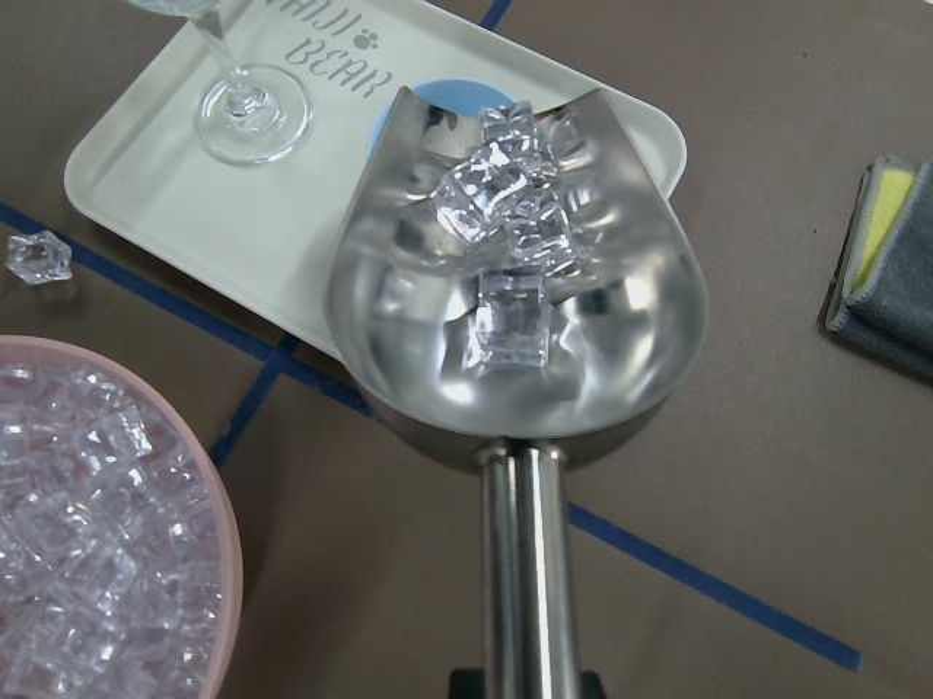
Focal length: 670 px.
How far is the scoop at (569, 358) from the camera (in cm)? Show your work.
True span ≈ 8.4 cm
Endpoints: (396, 433), (706, 300)
Apparent span = √((706 − 396)² + (433 − 300)²) = 337 px
Depth = focal length × true span / apparent span = 670 × 8.4 / 337 = 16.7 cm
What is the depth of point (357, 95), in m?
0.412
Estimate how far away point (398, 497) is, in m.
0.338
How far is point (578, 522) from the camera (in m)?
0.334
